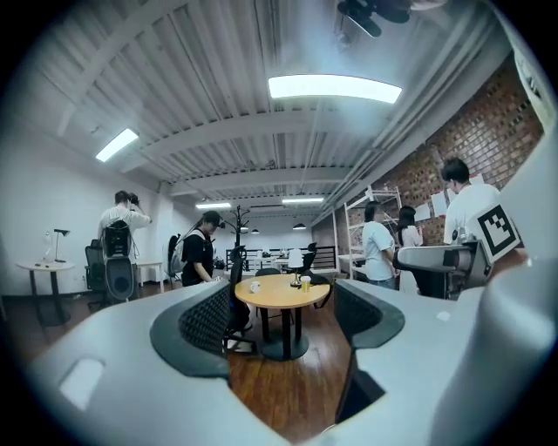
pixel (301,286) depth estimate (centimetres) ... 121.3
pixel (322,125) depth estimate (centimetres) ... 147.7
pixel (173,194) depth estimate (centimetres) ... 325.8
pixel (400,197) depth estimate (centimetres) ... 173.9
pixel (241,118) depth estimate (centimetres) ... 154.8
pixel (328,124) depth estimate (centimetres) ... 147.1
